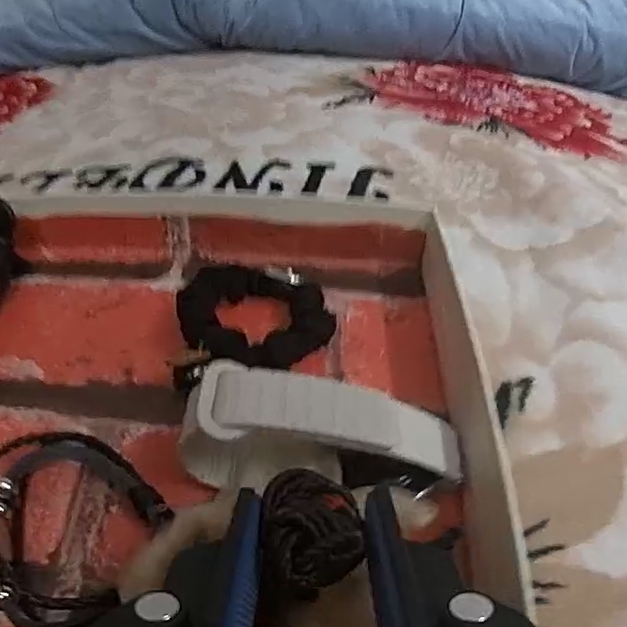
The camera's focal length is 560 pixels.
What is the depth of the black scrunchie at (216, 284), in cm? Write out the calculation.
True size ~ 6.4 cm
Opposite edges: (176, 302), (333, 335)
Size in the image = sqrt((333 - 176)**2 + (335 - 302)**2) = 160 px
Depth = focal length * true size / size in the image = 560 * 6.4 / 160 = 22.4 cm
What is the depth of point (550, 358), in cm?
22.1
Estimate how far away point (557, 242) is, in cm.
28.0
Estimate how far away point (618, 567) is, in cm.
15.1
